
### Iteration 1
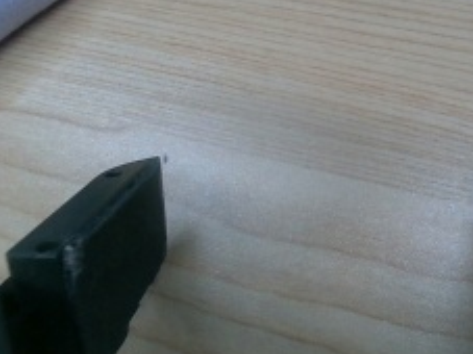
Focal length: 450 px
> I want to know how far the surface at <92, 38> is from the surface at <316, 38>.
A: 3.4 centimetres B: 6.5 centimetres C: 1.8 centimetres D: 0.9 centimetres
B
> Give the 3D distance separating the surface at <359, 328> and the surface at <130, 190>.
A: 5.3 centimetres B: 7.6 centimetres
A
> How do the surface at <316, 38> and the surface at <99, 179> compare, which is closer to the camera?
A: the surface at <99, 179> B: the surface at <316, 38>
A

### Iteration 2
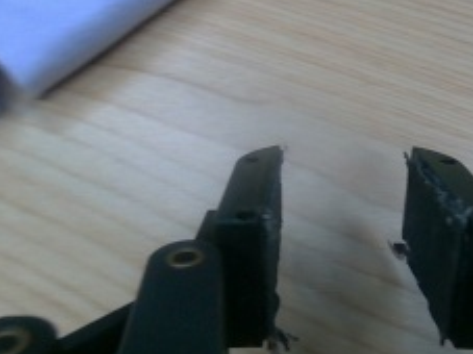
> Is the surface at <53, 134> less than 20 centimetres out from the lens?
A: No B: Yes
B

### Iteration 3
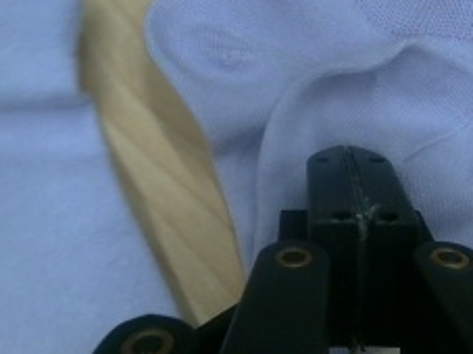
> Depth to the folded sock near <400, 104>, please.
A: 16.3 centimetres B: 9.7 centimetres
B
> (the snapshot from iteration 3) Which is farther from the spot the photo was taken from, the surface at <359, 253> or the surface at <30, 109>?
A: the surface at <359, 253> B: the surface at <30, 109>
B

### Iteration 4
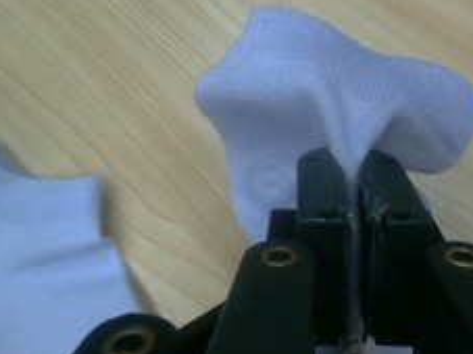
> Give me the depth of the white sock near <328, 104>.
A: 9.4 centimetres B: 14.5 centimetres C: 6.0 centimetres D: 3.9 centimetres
A
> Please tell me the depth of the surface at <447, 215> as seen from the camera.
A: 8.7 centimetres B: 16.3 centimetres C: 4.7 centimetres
B

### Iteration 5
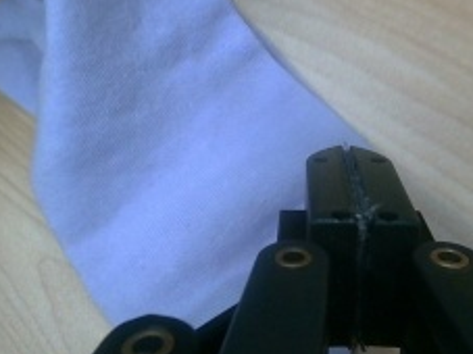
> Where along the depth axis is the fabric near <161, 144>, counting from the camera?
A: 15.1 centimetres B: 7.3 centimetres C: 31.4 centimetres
A
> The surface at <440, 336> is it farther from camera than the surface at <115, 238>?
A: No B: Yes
A
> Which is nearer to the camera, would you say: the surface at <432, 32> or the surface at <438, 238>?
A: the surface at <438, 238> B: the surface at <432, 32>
A
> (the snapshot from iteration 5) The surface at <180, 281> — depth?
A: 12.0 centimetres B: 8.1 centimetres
A
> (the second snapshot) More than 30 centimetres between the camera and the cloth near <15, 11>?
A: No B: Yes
A
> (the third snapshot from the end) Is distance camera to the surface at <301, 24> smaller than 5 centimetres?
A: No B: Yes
A
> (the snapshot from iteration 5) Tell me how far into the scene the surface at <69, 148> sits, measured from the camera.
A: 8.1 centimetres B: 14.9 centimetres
B
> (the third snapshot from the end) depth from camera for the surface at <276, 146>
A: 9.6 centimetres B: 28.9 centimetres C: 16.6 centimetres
A
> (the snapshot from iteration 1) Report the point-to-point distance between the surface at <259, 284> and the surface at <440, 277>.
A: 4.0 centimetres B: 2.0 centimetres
A
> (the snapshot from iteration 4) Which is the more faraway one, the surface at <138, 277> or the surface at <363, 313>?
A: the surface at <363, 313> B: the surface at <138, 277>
B
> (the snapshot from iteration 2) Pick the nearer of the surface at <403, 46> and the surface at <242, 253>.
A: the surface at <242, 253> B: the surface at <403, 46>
A
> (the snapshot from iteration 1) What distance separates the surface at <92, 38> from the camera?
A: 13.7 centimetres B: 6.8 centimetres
A
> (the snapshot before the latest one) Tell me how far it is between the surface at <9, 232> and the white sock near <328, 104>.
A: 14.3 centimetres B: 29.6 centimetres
A
